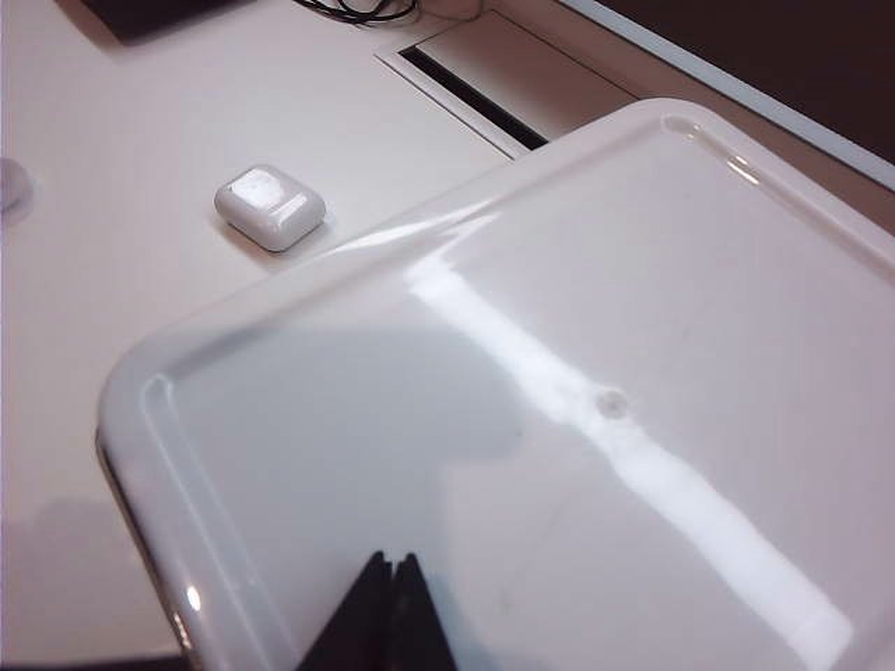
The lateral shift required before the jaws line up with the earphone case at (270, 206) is 97mm to the left.
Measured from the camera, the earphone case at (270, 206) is 347mm away.
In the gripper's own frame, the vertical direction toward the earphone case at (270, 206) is down.
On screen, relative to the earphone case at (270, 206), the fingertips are lower.
